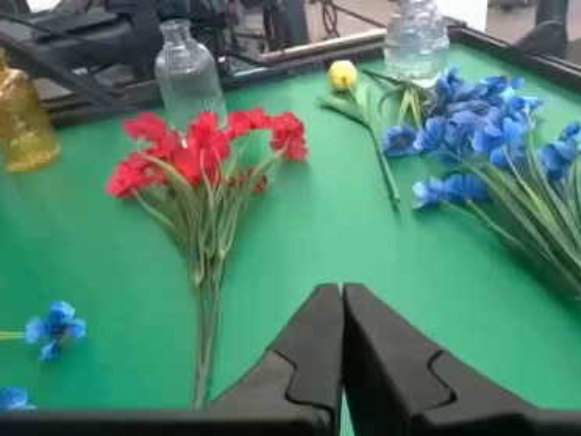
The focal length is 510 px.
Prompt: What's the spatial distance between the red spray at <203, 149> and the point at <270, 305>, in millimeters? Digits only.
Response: 161

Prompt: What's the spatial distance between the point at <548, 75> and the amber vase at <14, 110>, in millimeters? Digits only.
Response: 580

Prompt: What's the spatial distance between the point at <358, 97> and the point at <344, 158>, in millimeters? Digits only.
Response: 129

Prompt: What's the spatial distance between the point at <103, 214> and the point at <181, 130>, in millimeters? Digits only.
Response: 135

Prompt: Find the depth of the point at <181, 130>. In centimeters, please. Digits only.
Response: 53.0

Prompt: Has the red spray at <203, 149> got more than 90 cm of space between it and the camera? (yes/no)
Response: No.

